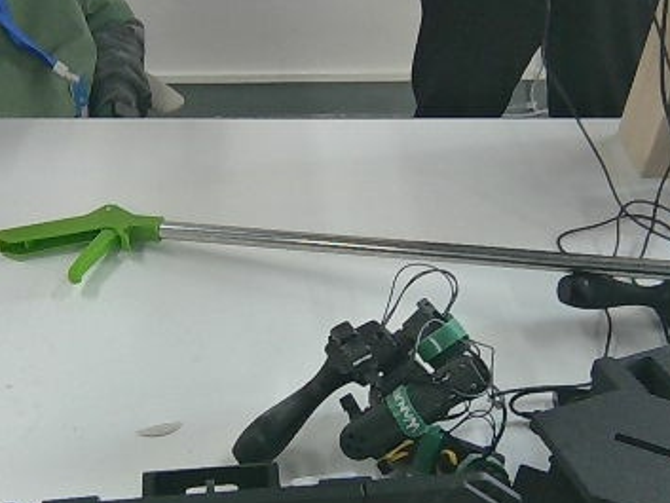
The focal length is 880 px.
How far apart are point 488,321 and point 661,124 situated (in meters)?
0.331

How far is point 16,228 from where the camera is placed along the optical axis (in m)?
0.883

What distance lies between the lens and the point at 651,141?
1016mm

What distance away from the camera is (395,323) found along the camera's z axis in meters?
0.844

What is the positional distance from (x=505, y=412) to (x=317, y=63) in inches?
71.27

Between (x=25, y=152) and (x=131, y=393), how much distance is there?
0.395 metres

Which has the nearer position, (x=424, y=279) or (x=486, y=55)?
(x=424, y=279)

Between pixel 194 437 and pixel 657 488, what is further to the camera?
pixel 194 437

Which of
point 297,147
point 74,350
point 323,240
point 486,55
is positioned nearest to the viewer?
point 74,350

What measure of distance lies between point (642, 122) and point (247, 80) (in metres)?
1.543

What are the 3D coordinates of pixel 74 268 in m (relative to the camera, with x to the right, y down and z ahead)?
(-0.250, 0.016, 0.842)

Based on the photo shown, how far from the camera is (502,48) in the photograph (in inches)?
53.87

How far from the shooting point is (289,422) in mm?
682

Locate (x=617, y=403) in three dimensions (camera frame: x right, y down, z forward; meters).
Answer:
(0.197, 0.106, 0.620)

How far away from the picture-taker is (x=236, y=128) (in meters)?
1.079

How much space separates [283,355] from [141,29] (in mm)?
779

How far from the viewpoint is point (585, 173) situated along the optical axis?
1.048 metres

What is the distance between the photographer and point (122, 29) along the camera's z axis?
1.341 m

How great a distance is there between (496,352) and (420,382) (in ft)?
0.617

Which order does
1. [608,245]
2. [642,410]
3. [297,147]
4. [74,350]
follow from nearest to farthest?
1. [642,410]
2. [74,350]
3. [608,245]
4. [297,147]

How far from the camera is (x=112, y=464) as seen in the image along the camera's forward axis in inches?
27.66

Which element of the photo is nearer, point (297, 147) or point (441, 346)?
point (441, 346)

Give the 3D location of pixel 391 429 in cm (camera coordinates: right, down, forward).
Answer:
(4.2, 13.0, 64.1)
